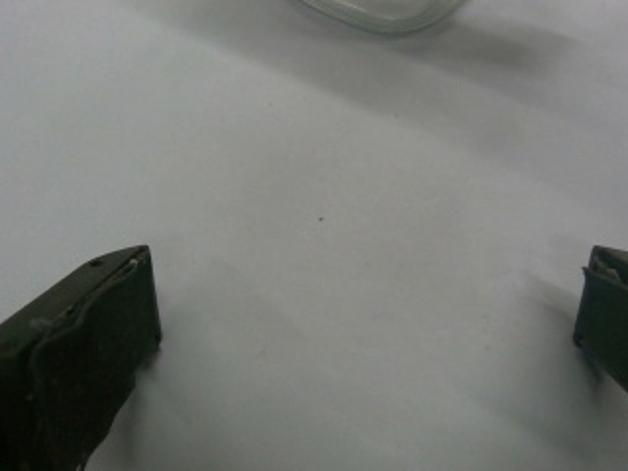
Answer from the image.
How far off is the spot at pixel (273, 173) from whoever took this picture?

around 11.6 centimeters

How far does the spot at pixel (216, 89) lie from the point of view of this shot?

around 13.1 centimeters

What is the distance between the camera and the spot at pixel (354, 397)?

around 9.0 centimeters

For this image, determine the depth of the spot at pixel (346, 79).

around 13.2 centimeters

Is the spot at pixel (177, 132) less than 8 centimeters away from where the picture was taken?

no

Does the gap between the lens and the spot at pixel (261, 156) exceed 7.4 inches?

no

